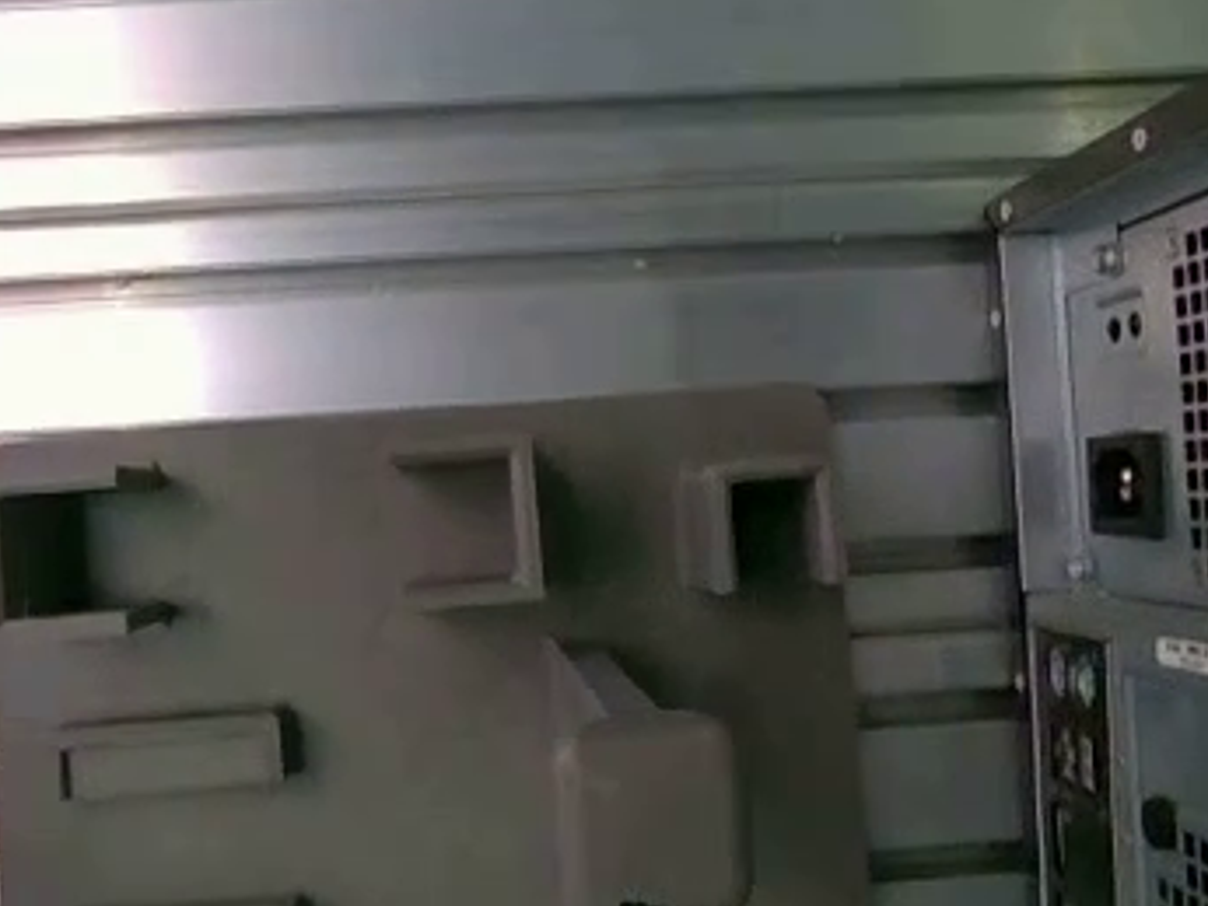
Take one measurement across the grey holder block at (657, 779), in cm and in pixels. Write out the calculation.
Actual size ≈ 2.7 cm
Edges: (558, 786), (736, 774)
Apparent size = √((736 - 558)² + (786 - 774)²) = 178 px
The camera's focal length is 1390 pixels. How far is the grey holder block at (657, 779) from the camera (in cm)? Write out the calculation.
Depth = focal length × actual size / apparent size = 1390 × 2.7 / 178 = 21.1 cm
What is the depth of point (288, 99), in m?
0.359
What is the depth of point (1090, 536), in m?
0.335
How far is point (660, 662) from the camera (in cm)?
34.9
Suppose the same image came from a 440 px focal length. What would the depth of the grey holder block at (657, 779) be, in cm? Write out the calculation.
Depth = focal length × actual size / apparent size = 440 × 2.7 / 178 = 6.7 cm
